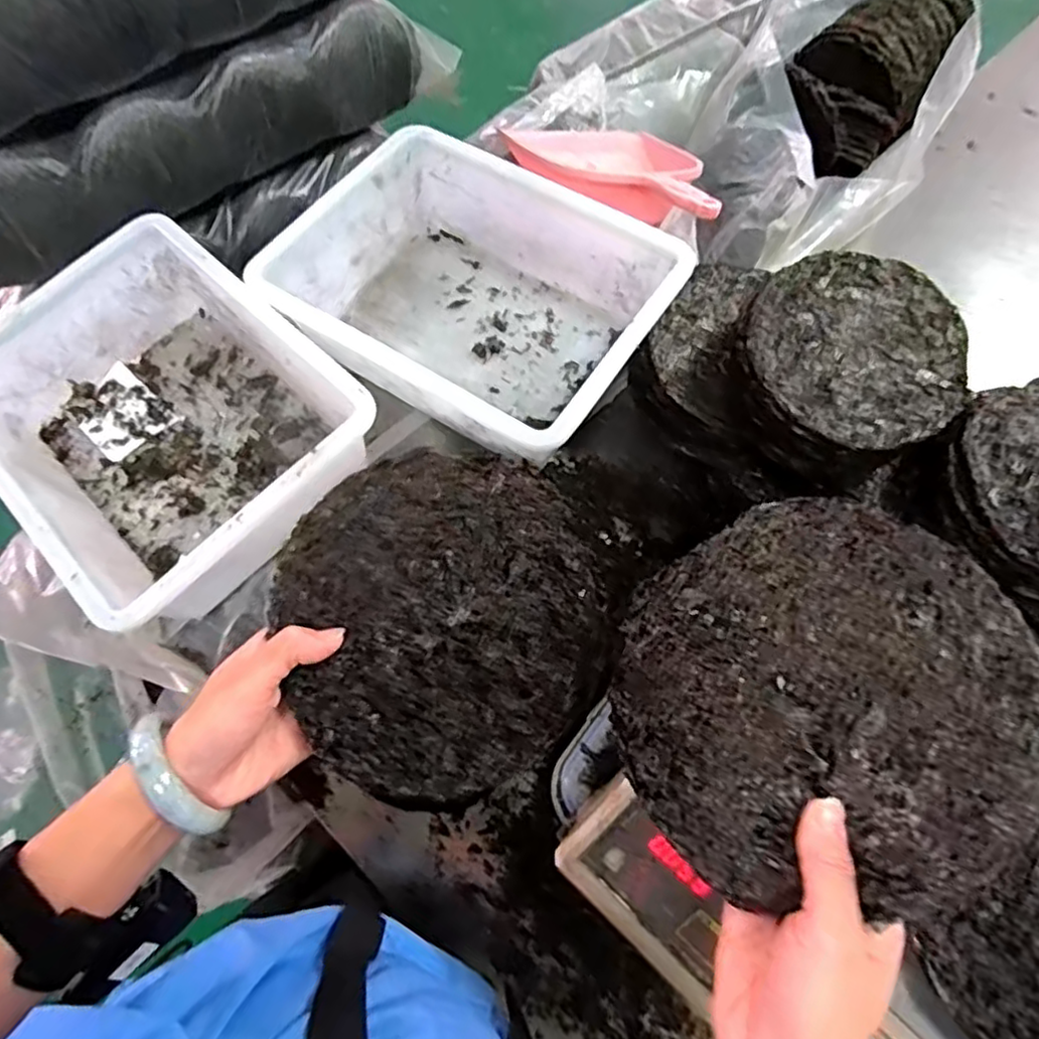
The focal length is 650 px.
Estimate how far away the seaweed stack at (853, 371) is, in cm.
65.7
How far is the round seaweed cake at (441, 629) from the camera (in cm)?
40.1
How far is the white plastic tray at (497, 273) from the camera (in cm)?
68.2
